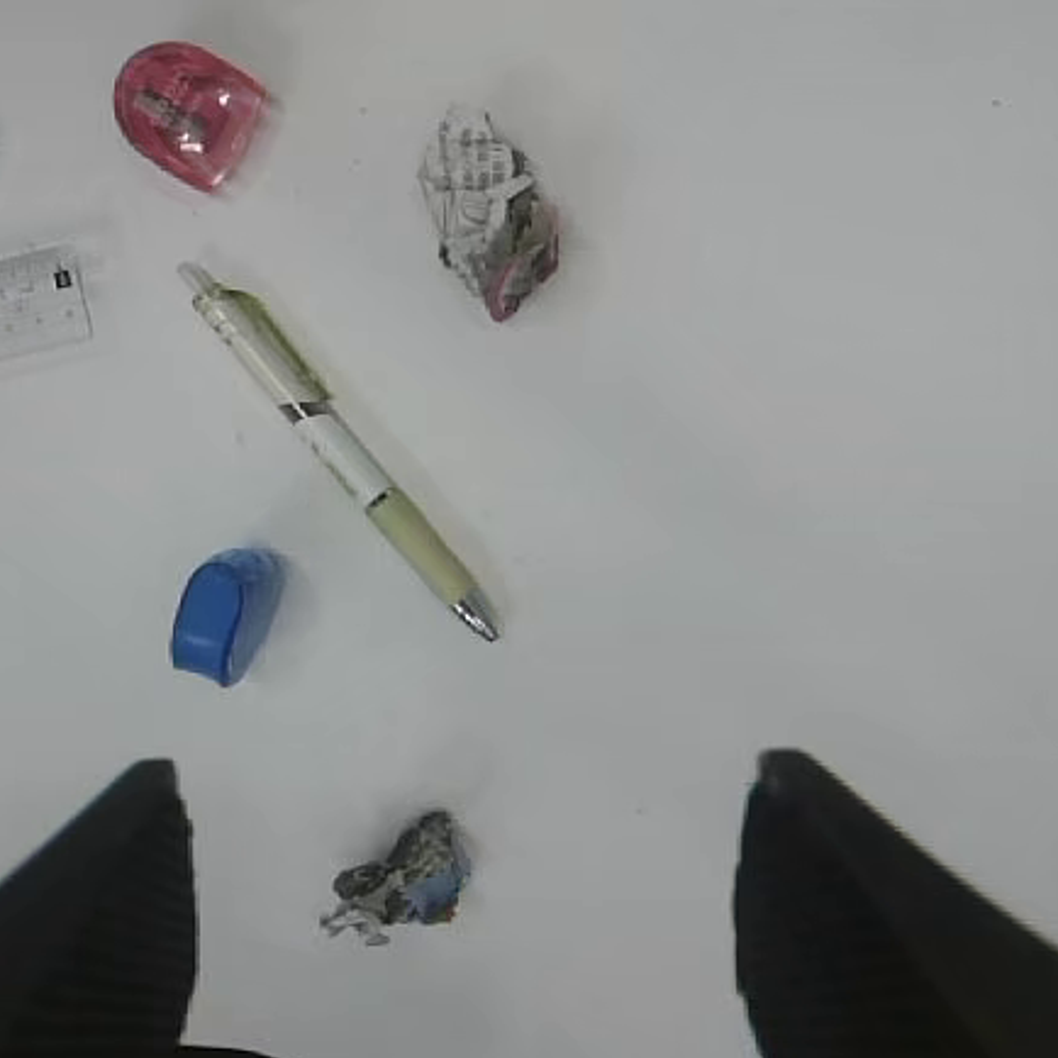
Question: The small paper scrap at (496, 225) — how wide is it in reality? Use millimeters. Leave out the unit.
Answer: 36

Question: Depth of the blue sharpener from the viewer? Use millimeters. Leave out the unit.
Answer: 338

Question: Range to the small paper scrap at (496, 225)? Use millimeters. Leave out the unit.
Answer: 349

